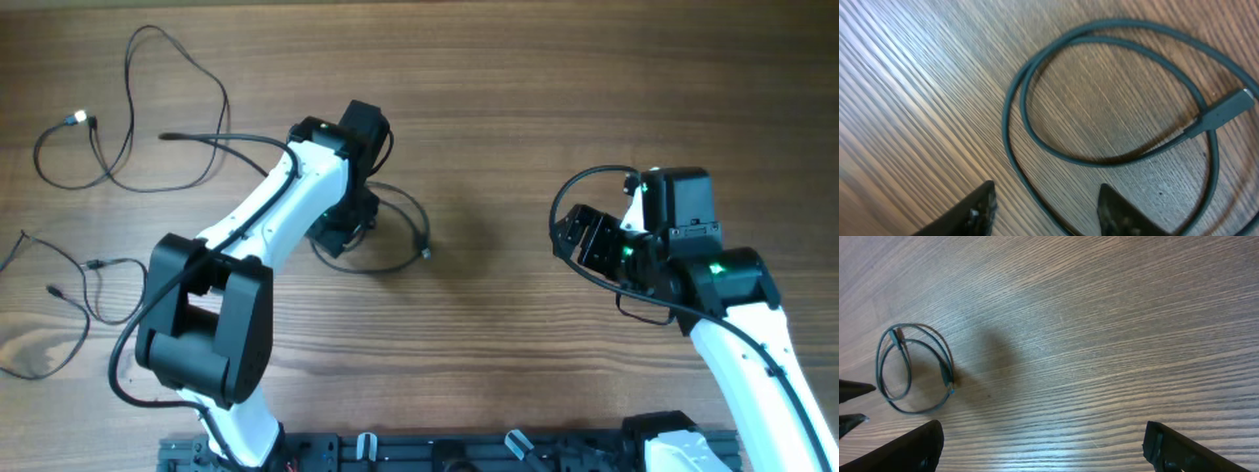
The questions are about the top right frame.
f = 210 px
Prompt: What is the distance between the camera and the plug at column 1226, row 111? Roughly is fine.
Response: roughly 0.12 meters

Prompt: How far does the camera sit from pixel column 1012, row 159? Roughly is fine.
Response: roughly 0.15 meters

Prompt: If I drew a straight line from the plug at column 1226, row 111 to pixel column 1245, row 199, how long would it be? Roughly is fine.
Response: roughly 0.07 meters

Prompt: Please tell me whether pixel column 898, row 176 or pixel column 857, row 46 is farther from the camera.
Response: pixel column 898, row 176

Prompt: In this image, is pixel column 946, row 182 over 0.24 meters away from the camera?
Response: nope

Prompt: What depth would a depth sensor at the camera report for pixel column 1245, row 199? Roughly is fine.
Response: roughly 0.14 meters

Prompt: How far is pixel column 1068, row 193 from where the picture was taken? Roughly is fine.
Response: roughly 0.16 meters

